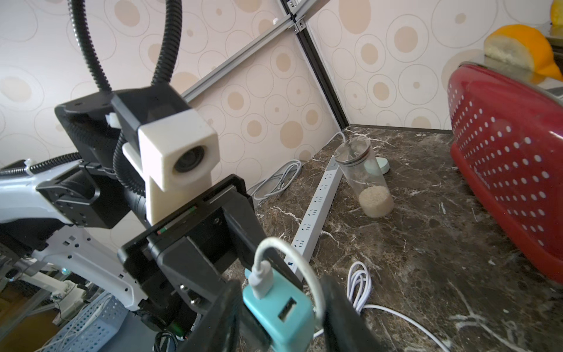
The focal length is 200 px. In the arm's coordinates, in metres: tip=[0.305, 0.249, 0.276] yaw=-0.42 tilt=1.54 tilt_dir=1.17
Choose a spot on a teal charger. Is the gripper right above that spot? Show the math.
Teal charger: at (282, 311)
Going straight down, the gripper lands at: (307, 315)
Error right in the image ≈ -0.012 m
Error up in the image ≈ 0.003 m
Image right, in the arm's axes = (cos(yaw), sin(yaw)) = (cos(-0.42), sin(-0.42)) = (0.913, -0.408)
Image up, in the arm's axes = (-sin(yaw), cos(yaw)) = (0.408, 0.913)
Move = error right * image right + error up * image up = -0.012 * (0.913, -0.408) + 0.003 * (0.408, 0.913) = (-0.010, 0.008) m
Goal = tip + move = (0.305, 0.249) + (-0.010, 0.008) = (0.295, 0.257) m
Distance to move = sqrt((-0.010)^2 + 0.008^2) = 0.013 m
Lined up (within 0.02 m)? 0.013 < 0.02, so yes
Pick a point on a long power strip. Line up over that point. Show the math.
Long power strip: at (303, 243)
Going straight down, the gripper lands at: (307, 315)
Error right in the image ≈ -0.086 m
Error up in the image ≈ 0.256 m
Image right, in the arm's axes = (cos(yaw), sin(yaw)) = (cos(-0.42), sin(-0.42)) = (0.913, -0.408)
Image up, in the arm's axes = (-sin(yaw), cos(yaw)) = (0.408, 0.913)
Move = error right * image right + error up * image up = -0.086 * (0.913, -0.408) + 0.256 * (0.408, 0.913) = (0.026, 0.269) m
Goal = tip + move = (0.305, 0.249) + (0.026, 0.269) = (0.331, 0.518) m
Distance to move = sqrt(0.026^2 + 0.269^2) = 0.270 m
Lined up before the move (within 0.02 m)? 0.270 >= 0.02, so no
